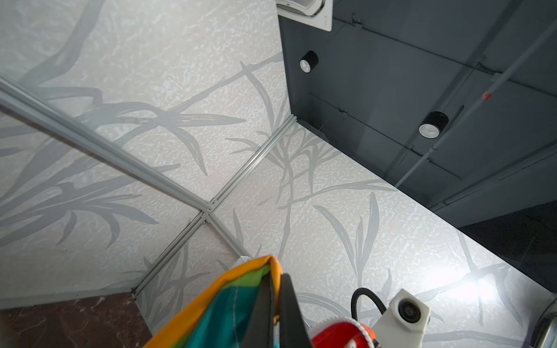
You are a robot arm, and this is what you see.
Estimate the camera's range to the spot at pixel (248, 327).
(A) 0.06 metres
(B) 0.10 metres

(A) 0.06 metres

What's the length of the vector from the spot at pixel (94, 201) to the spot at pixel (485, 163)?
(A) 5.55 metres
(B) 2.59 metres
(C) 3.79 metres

(C) 3.79 metres

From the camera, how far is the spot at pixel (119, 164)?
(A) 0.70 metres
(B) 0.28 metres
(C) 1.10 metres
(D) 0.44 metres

(D) 0.44 metres

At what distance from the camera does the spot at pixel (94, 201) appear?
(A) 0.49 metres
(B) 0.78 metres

(A) 0.49 metres

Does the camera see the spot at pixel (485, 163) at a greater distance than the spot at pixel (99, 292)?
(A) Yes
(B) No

(A) Yes

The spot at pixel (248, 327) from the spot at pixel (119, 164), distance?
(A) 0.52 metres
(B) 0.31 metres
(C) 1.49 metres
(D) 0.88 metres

(A) 0.52 metres

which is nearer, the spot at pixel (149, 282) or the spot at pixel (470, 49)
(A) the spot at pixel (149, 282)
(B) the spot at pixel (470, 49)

(A) the spot at pixel (149, 282)

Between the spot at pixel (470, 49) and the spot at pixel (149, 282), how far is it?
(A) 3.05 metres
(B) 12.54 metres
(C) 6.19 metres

(A) 3.05 metres

